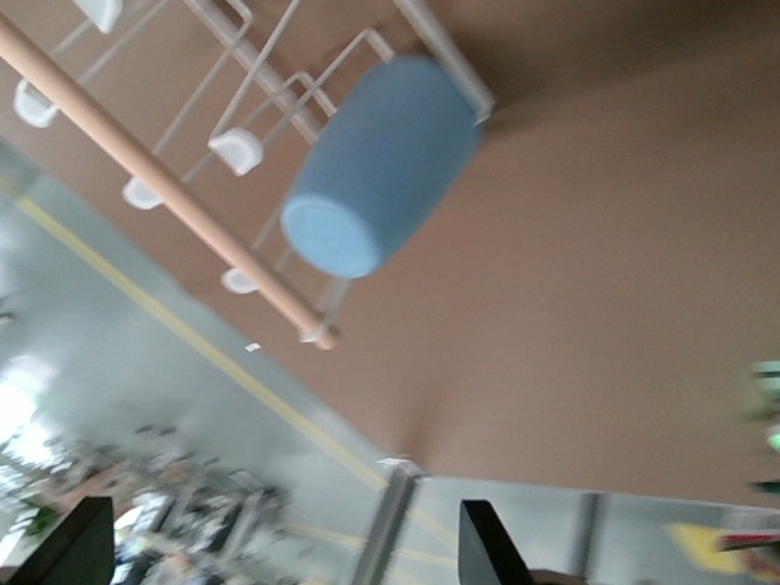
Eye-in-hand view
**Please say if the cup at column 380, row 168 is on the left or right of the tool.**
right

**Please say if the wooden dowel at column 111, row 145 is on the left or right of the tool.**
left

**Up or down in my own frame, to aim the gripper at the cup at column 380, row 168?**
up

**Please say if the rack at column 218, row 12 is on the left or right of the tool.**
left

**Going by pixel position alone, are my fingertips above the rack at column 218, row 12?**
nope

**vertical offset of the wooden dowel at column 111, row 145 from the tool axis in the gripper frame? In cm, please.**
up by 11.8 cm

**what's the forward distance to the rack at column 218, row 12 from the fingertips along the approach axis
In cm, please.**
approx. 25.0 cm

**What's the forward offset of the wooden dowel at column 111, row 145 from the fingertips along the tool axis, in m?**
approx. 0.114 m

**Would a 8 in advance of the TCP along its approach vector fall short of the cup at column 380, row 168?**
nope

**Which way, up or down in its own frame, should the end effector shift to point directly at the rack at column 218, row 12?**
up

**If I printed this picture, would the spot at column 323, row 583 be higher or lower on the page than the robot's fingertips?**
lower

